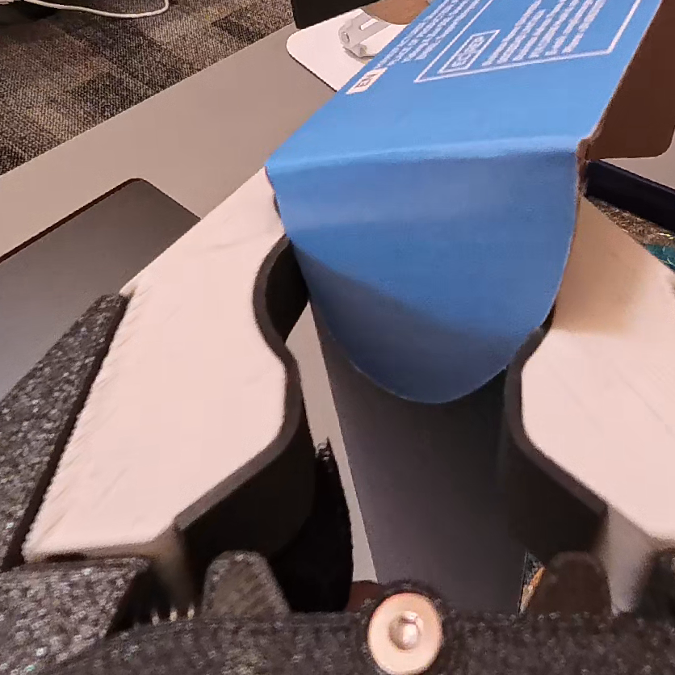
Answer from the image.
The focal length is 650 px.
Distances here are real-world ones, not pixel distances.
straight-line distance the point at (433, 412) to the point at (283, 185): 30.0 centimetres
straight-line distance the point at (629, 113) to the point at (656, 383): 23.0 centimetres
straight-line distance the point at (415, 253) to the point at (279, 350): 2.4 centimetres
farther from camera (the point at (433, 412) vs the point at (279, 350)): The point at (433, 412)
